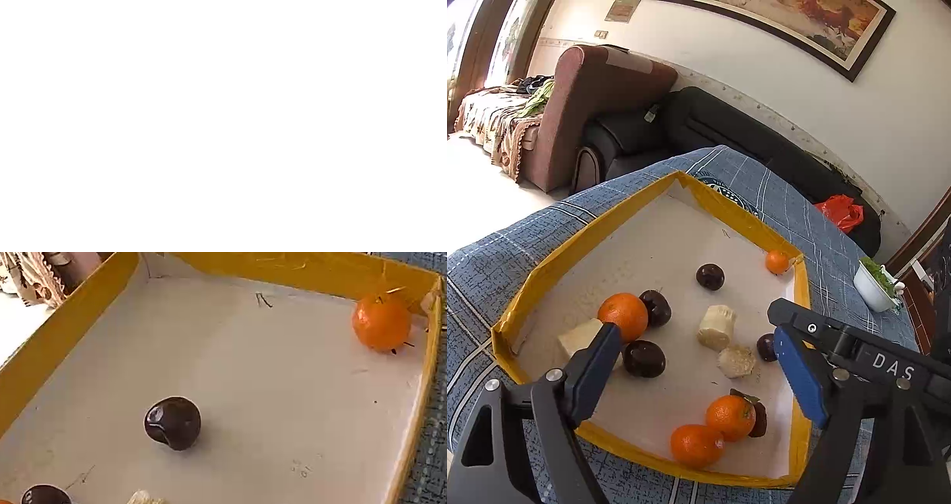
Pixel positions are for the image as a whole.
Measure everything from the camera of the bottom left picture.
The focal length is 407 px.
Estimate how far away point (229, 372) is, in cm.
24.1
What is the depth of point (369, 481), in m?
0.18
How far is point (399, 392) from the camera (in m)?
0.20
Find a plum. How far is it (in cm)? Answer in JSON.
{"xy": [172, 422], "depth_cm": 20.8}
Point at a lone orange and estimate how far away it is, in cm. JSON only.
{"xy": [381, 321], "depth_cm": 20.2}
